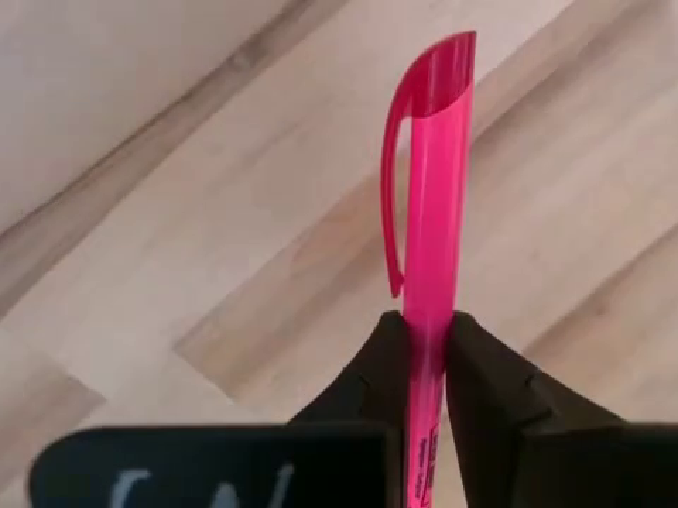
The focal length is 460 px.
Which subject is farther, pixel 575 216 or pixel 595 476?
pixel 575 216

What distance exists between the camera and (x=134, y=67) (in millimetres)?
136

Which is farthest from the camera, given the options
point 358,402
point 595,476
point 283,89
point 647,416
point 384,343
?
point 647,416

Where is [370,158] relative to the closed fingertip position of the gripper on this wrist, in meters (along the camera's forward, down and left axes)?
(0.042, -0.051, 0.011)

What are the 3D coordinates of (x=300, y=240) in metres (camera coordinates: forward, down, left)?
(0.156, -0.004, 0.012)

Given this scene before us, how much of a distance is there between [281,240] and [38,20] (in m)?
0.088

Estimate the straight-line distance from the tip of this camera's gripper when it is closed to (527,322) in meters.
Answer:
0.086

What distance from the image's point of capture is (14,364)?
159mm

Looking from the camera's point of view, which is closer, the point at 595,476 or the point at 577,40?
the point at 595,476

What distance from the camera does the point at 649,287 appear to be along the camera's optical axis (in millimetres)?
175

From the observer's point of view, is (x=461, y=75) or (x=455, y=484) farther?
(x=455, y=484)

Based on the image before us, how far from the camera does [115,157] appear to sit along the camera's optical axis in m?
0.143

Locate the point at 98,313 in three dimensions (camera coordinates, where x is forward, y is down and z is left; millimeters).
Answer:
(157, 20, 78)

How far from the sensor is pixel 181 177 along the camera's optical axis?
0.146m

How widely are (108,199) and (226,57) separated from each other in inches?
2.20

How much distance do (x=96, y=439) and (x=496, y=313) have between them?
0.515ft

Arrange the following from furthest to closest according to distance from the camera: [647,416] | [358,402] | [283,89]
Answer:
[647,416]
[283,89]
[358,402]

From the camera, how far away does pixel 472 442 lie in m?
0.076

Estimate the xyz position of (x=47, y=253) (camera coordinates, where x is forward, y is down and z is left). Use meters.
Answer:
(0.149, 0.000, 0.089)

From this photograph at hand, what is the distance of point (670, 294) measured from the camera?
0.581 ft

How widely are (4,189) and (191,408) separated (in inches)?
3.57

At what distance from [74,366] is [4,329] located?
0.023 metres

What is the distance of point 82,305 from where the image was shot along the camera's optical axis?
155 mm

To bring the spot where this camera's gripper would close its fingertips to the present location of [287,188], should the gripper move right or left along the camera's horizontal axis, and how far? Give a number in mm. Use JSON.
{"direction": "left", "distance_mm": 38}

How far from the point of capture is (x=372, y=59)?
0.140 metres

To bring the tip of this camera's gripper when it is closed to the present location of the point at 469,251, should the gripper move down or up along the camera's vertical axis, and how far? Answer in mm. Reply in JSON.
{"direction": "up", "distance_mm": 21}

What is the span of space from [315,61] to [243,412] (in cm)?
12.5
